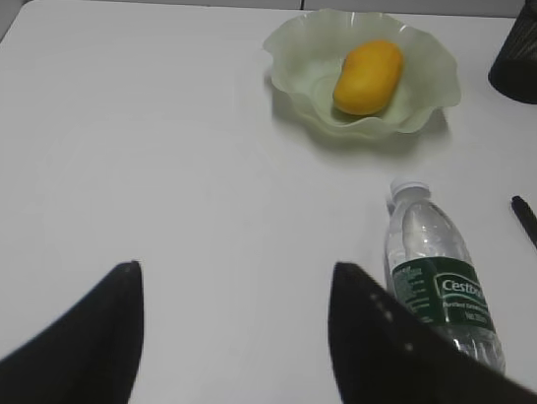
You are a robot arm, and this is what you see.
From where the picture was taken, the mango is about 514 millimetres away.
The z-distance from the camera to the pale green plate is 590 millimetres.
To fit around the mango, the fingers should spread 61 millimetres.
